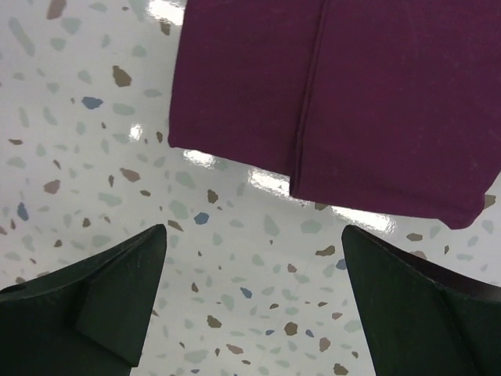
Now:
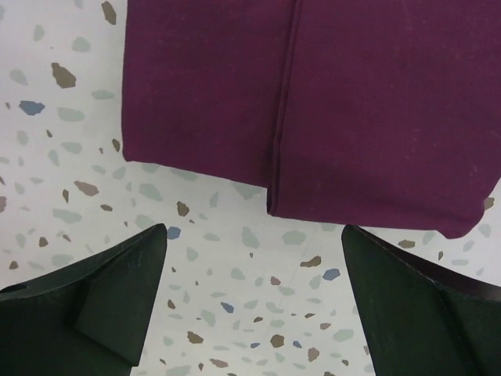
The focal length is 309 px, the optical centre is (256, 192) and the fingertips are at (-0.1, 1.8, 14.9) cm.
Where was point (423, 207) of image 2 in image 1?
[429, 198]
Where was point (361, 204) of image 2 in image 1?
[371, 192]
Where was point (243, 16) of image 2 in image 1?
[277, 28]
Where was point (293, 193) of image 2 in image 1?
[312, 179]
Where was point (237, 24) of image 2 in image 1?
[271, 35]
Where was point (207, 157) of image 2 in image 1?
[239, 147]
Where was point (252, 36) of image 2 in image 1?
[283, 45]
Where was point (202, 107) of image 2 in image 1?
[238, 103]
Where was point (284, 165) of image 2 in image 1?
[305, 154]
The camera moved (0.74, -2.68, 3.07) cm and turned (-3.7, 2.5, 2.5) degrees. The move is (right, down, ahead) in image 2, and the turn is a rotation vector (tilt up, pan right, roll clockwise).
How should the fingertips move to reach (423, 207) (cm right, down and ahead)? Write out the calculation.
Match in image 1: (429, 198)
Lens distortion: small
With the camera's turn undone = (429, 198) rotated by (3.7, -2.5, -2.5) degrees = (412, 171)
Parallax in y = 171 - 207 = -36 px
Pixels from centre = 171 - 192 = -21 px
Depth = (focal length * move down - pixels from centre * move ahead) / parallax = (309 * (-2.68) - (-21) * 3.07) / (-36) = (-828.12 - (-64.47)) / (-36) = -763.65 / (-36) = 21.2 cm
Right of the camera = (x - centre x) * depth / focal length = (423 - 256) * 21.2 / 309 = 11.5 cm
Down from the camera = (y - centre y) * depth / focal length = (207 - 192) * 21.2 / 309 = 1.0 cm
From the fingertips = (right, down, depth) - fingertips = (11.5, 1.0, 21.2) - (-0.1, 1.8, 14.9) = (11.6, -0.8, 6.3) cm
Would closing now pinch that exact spot? no
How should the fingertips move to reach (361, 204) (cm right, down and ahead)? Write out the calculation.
Match in image 1: (371, 192)
Lens distortion: small
With the camera's turn undone = (371, 192) rotated by (3.7, -2.5, -2.5) degrees = (356, 168)
Parallax in y = 168 - 204 = -36 px
Pixels from centre = 168 - 192 = -24 px
Depth = (focal length * move down - pixels from centre * move ahead) / parallax = (309 * (-2.68) - (-24) * 3.07) / (-36) = (-828.12 - (-73.68)) / (-36) = -754.44 / (-36) = 21.0 cm
Right of the camera = (x - centre x) * depth / focal length = (361 - 256) * 21.0 / 309 = 7.1 cm
Down from the camera = (y - centre y) * depth / focal length = (204 - 192) * 21.0 / 309 = 0.8 cm
From the fingertips = (right, down, depth) - fingertips = (7.1, 0.8, 21.0) - (-0.1, 1.8, 14.9) = (7.2, -1.0, 6.1) cm
Would closing now pinch that exact spot? no
